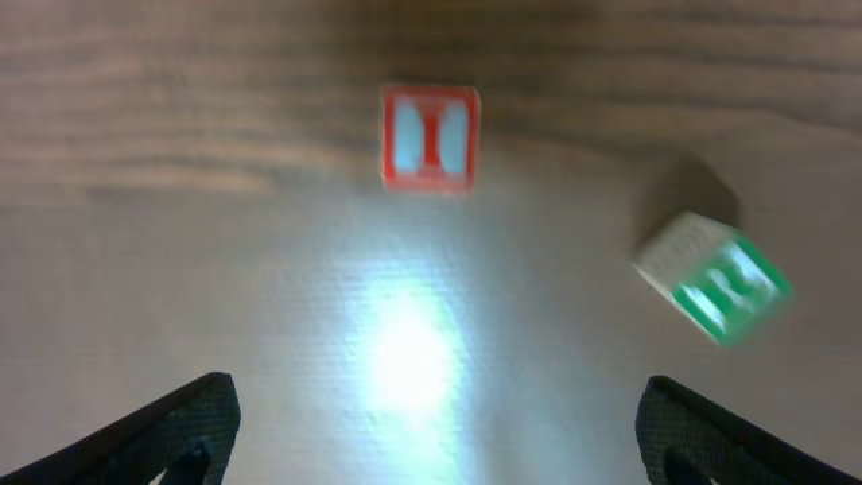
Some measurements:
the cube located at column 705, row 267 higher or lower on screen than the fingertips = Higher.
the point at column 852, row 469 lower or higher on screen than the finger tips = Lower.
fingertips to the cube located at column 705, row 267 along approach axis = 5.5 centimeters.
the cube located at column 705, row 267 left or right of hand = Right.
